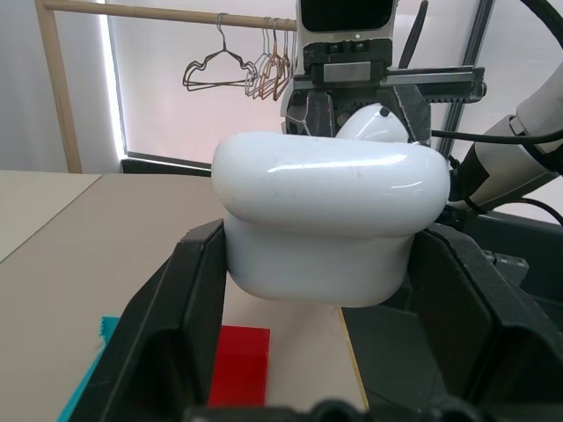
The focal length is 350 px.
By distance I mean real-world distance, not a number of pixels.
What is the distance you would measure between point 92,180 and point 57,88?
1.661 feet

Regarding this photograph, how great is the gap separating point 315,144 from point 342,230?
0.83 inches

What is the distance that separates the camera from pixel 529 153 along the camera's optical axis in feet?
0.90

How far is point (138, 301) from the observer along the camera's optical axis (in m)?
0.07

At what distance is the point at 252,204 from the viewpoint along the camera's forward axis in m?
0.08

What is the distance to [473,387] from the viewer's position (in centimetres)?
6.7

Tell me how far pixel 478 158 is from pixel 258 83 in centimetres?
104.3

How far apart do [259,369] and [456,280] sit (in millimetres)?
242

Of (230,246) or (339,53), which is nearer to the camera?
(230,246)

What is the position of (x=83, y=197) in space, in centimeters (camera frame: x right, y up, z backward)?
(-32.3, 2.4, -56.5)

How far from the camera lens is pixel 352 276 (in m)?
0.09

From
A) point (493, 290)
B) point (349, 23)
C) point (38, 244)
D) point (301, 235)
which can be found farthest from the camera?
point (38, 244)

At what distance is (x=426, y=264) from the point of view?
0.09 metres

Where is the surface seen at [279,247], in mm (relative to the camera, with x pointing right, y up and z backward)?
(0, -9, -91)

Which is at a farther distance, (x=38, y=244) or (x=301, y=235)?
(x=38, y=244)

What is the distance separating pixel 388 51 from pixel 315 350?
0.804 ft

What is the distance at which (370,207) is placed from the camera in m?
0.08

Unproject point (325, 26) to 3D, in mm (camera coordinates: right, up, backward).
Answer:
(20, 86, -160)

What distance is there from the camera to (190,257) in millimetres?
78

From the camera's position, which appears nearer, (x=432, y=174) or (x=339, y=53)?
(x=432, y=174)

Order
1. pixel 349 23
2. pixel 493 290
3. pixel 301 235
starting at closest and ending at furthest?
pixel 493 290, pixel 301 235, pixel 349 23

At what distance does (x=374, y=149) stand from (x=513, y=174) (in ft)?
0.91

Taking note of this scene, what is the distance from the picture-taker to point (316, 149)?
0.08m
